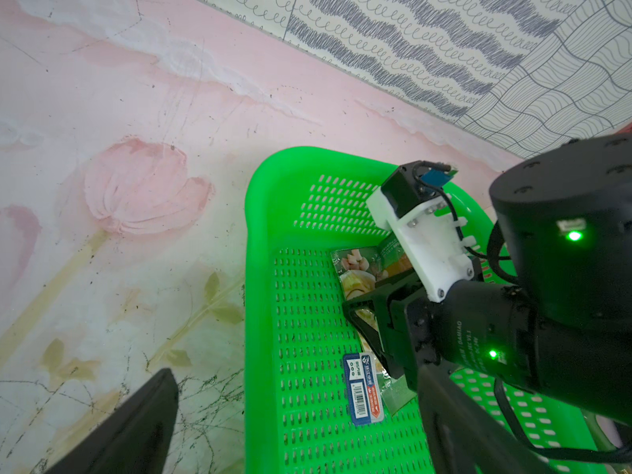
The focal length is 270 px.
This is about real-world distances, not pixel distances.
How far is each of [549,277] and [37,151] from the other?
37.1 cm

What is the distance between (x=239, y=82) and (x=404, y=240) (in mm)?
315

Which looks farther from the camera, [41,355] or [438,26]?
[438,26]

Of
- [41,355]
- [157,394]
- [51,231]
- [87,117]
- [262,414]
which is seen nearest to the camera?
[157,394]

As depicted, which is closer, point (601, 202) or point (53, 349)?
point (601, 202)

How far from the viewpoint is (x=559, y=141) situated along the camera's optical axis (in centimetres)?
66.5

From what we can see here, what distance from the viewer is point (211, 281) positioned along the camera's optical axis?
0.241 metres

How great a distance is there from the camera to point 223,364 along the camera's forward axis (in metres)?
0.219

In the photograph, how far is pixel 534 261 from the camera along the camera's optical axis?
121 mm

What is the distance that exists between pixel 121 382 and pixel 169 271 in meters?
0.083

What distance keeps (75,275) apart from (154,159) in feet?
0.408

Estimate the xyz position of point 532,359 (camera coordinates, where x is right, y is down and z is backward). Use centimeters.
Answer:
(11.1, 5.8, -14.6)

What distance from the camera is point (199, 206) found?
265 millimetres

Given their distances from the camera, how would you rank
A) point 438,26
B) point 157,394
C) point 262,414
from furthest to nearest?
point 438,26 → point 262,414 → point 157,394

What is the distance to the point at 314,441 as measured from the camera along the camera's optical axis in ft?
0.731

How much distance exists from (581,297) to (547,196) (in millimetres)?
42

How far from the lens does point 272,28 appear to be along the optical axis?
46.4cm

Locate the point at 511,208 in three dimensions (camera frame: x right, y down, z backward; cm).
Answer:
(8.3, -1.2, -11.9)

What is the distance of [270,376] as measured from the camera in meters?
0.145

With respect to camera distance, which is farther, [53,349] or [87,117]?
[87,117]

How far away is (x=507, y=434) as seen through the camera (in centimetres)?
6.9

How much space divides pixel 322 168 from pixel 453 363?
0.169 meters

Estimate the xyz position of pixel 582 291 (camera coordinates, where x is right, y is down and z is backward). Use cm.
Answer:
(10.6, 2.0, -11.5)
